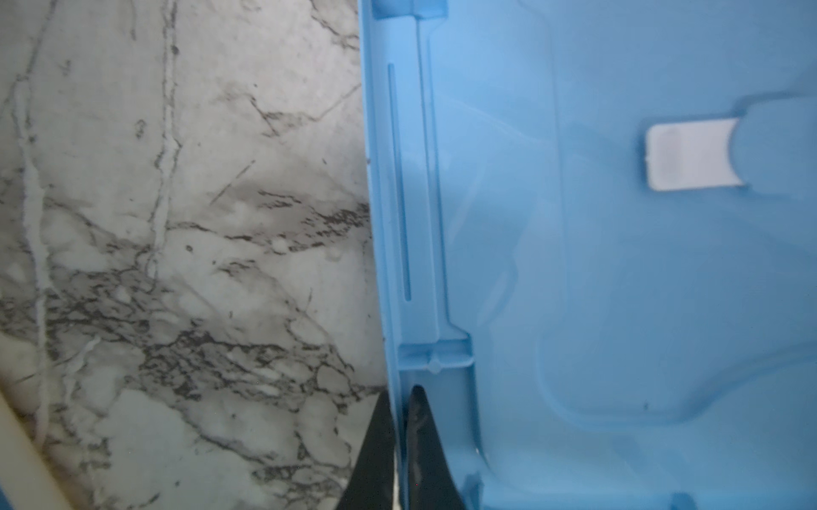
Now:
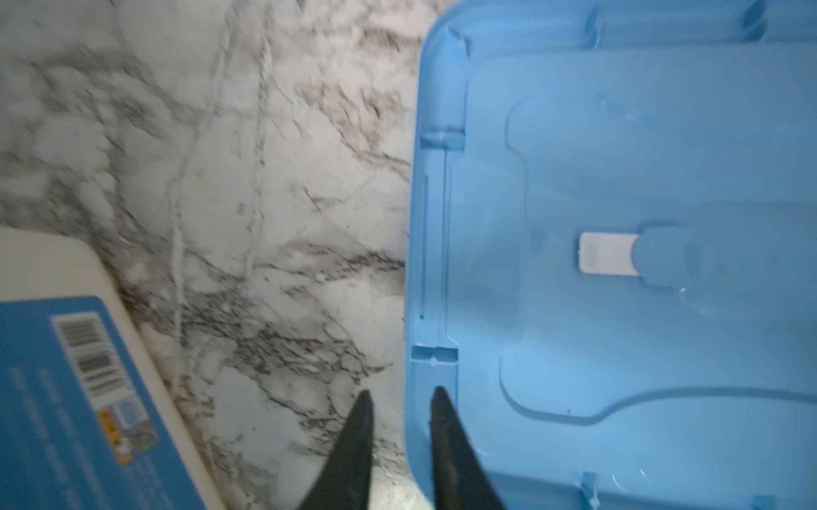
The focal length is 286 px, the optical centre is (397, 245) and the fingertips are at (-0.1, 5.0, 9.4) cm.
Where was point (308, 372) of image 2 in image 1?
[263, 397]
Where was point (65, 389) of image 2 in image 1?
out of view
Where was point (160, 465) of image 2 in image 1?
out of view
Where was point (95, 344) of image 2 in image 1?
out of view
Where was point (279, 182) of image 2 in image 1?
[206, 84]
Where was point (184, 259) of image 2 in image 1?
[45, 216]
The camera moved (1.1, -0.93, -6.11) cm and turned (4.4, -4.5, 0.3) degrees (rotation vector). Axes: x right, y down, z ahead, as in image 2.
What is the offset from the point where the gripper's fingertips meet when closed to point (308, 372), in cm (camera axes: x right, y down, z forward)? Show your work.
Same point in image 1: (263, 397)
Lens distortion: small
Corrected for the turn = (263, 397) rotated by (-4.4, 4.5, -0.3) degrees = (285, 421)
Parallax in y = 421 - 372 = 49 px
Pixels from centre = 421 - 245 = 176 px
Depth = (focal length × move down - pixels from centre × move ahead) / parallax = (286 × (-0.93) - 176 × (-6.11)) / 49 = (-265.98 - (-1075.36)) / 49 = 809.38 / 49 = 16.5 cm
Right of the camera ≈ -5.1 cm
Down from the camera ≈ 7.0 cm
Offset = (right, down, depth) - fingertips = (-5.1, 7.0, 16.5) - (-0.1, 5.0, 9.4) = (-5.0, 2.0, 7.1) cm
Between the fingers? no
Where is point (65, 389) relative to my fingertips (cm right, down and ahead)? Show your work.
Same point in image 1: out of view, so can't triangulate
Estimated depth ≈ 12.4 cm
Right of the camera ≈ -14.4 cm
Down from the camera ≈ 5.9 cm
Offset = (right, down, depth) - fingertips = (-14.4, 5.9, 12.4) - (-0.1, 5.0, 9.4) = (-14.3, 0.9, 3.0) cm
Between the fingers? no
